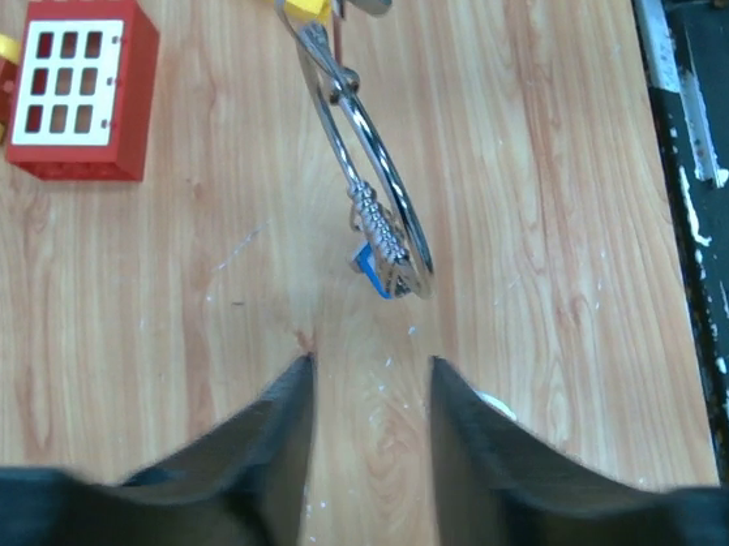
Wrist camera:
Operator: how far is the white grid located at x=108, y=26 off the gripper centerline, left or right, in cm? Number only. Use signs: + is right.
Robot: -14.8
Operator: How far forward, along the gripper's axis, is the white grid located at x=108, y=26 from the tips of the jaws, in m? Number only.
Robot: 0.231
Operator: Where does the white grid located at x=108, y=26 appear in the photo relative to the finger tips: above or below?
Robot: above
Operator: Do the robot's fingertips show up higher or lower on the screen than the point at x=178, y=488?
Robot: higher
